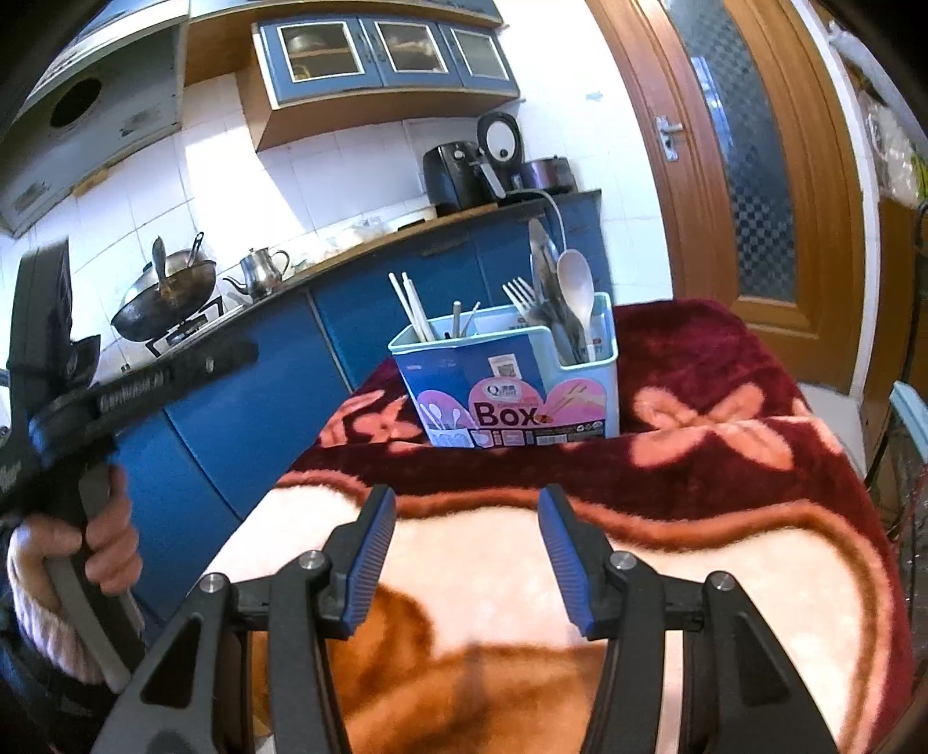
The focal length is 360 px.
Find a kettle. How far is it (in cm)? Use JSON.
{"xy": [262, 276], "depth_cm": 90.5}
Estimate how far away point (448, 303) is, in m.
0.90
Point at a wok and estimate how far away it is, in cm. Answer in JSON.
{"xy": [172, 289], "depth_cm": 53.9}
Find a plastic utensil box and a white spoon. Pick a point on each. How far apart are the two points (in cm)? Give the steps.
Plastic utensil box: at (497, 385), depth ≈ 27.8 cm
White spoon: at (575, 276), depth ≈ 27.1 cm
Gap in the image plane ≈ 11.2 cm
Depth gap = 27.8 - 27.1 = 0.7 cm
Straight-line distance = √(gap in the image plane² + depth gap²) = √(11.2² + 0.7²) = 11.2 cm
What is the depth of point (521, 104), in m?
1.18
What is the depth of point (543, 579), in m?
0.19
